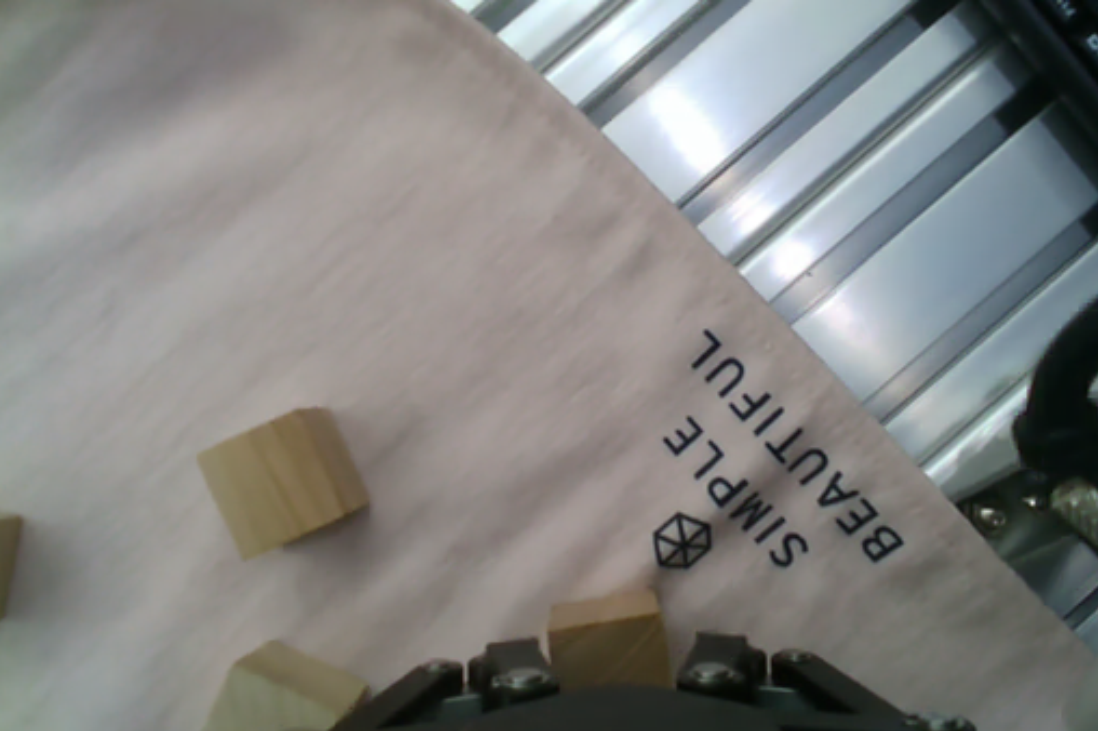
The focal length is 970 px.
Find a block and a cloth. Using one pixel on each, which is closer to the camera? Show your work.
Block: pixel (286, 485), depth ≈ 25.0 cm
Cloth: pixel (290, 208), depth ≈ 27.8 cm
Comparison: 25.0 < 27.8
Answer: block
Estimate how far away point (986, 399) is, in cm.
28.7
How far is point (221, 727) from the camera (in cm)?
24.7
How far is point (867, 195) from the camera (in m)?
0.287
